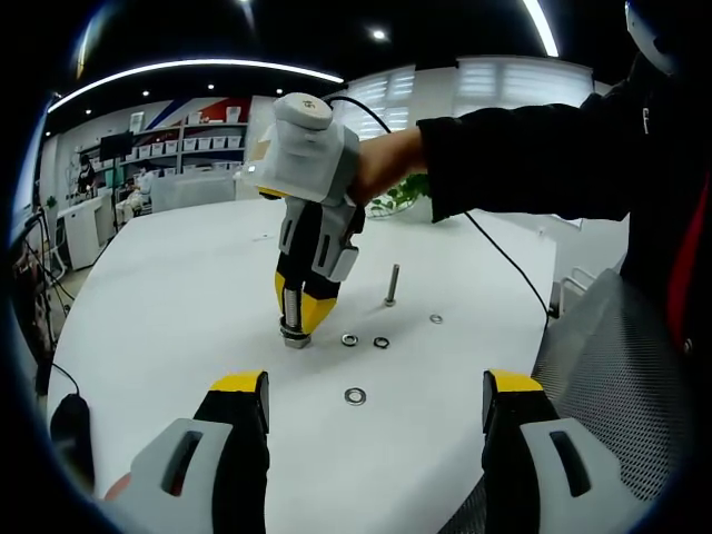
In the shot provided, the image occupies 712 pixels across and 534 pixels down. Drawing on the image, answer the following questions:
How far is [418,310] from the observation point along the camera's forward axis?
1.106ft

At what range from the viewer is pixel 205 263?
37.3 centimetres

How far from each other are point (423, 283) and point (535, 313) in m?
0.240

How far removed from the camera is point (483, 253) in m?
0.689

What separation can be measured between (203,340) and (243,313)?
0.070 m

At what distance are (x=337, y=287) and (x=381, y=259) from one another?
0.301 m

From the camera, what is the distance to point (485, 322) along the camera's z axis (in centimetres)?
32.8

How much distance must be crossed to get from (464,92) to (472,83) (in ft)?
0.561

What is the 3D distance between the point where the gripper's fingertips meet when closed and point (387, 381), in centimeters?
10.8

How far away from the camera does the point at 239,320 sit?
0.253 meters

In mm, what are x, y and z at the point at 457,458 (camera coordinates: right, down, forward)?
(72, 150, 136)

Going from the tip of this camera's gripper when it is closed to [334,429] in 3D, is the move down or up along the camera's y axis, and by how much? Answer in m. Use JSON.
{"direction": "down", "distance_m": 0.066}

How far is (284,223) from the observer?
0.229 meters

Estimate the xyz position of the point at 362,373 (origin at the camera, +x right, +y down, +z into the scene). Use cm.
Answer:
(-0.6, 9.8, 21.8)

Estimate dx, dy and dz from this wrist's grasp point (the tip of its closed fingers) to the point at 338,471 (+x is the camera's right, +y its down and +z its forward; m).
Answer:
(-0.024, 0.082, 0.007)

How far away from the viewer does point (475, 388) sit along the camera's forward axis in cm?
20.8

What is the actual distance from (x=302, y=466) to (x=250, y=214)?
2.693 feet

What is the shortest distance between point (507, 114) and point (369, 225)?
63.9cm

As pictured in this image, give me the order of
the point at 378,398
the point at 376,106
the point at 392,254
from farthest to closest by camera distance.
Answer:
the point at 376,106
the point at 392,254
the point at 378,398

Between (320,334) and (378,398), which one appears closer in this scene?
(378,398)

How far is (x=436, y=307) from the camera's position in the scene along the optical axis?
0.352m

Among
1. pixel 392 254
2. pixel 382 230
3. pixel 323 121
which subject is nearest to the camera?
pixel 323 121

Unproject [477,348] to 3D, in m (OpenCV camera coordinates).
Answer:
(0.142, 0.098, 0.270)

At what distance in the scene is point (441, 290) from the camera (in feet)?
1.331

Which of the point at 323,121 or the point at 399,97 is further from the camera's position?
the point at 399,97

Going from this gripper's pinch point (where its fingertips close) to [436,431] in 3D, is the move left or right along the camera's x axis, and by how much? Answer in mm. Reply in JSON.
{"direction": "right", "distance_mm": 55}

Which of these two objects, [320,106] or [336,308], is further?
[336,308]
